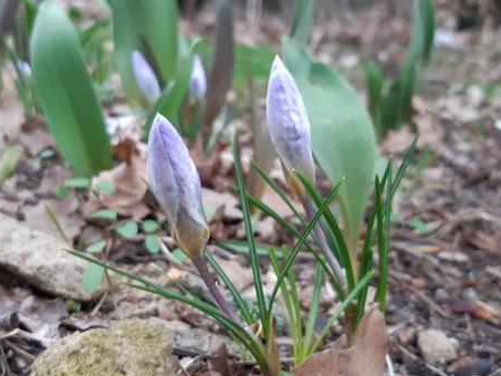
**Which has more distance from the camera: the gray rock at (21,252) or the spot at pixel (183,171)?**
The gray rock at (21,252) is deeper.

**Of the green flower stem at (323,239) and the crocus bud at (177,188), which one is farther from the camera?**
The green flower stem is the more distant one.

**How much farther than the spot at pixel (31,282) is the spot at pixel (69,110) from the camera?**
That's about 40 millimetres.

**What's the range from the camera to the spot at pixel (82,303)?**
That's 260 millimetres.

